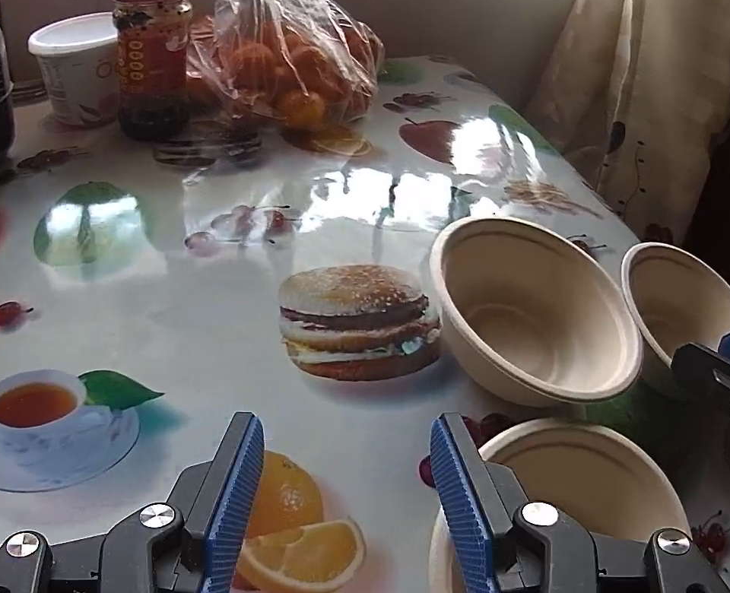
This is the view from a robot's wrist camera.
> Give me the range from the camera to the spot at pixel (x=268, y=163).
35.8 centimeters
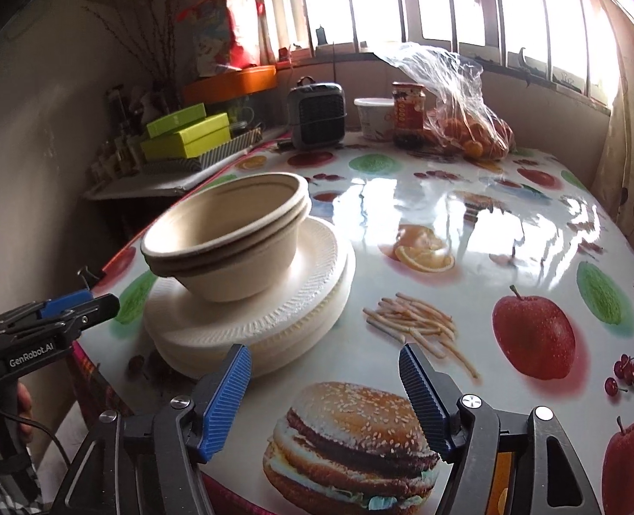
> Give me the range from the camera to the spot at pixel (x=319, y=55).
65.2 centimeters
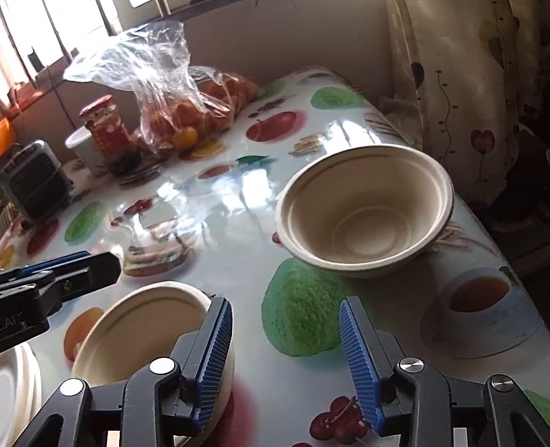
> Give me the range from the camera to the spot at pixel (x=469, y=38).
33.4 centimeters
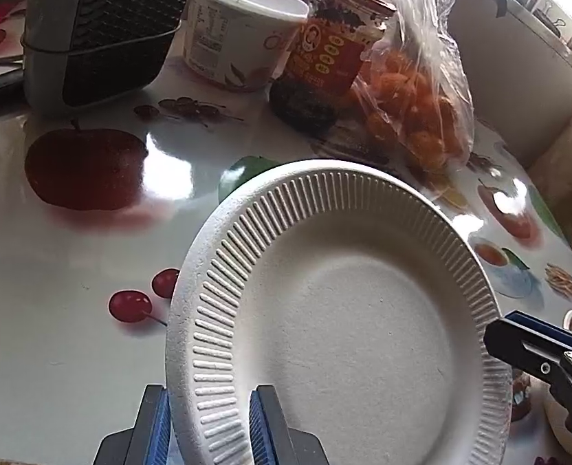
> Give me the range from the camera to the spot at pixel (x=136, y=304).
19.2 centimeters
